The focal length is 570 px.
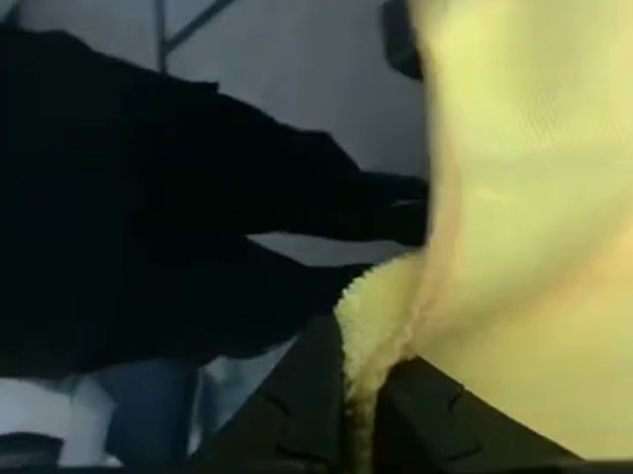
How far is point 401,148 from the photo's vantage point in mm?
1439

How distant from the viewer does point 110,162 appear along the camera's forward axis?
0.514 m

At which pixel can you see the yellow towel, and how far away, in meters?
(367, 319), 0.101 meters

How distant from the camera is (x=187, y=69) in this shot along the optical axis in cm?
218.0

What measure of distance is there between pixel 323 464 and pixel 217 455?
11 mm

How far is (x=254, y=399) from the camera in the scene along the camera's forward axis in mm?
72

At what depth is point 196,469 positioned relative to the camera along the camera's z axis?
0.118 feet

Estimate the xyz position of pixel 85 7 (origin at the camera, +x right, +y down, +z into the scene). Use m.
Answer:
(-1.186, -1.176, 2.914)

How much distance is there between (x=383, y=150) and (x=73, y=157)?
3.513 feet

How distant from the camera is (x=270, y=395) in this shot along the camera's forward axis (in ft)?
0.241

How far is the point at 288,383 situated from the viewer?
77mm

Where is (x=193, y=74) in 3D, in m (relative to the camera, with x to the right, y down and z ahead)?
(-0.463, -0.607, 2.146)

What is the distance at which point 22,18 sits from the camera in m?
3.609
